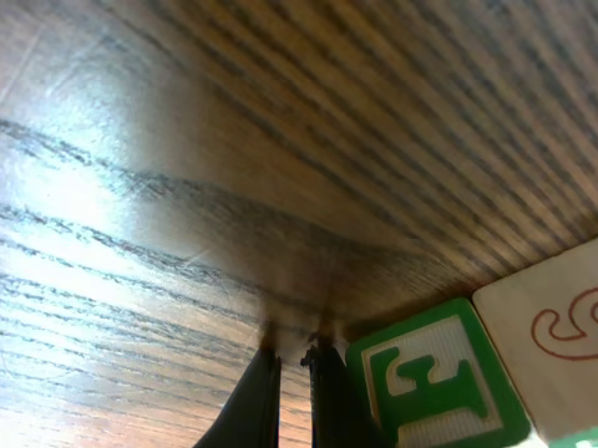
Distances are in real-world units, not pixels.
Between point (156, 283) and point (589, 294), the distance is 8.0 cm.
Point (586, 158) and point (394, 315) sit about 4.6 cm from each other.
Point (394, 315) appears at a camera distance of 8.8 cm.
The real-world distance between point (379, 207) and point (404, 405) is approximately 4.0 cm.
Point (379, 207) lies at roughly 6.9 cm from the camera.
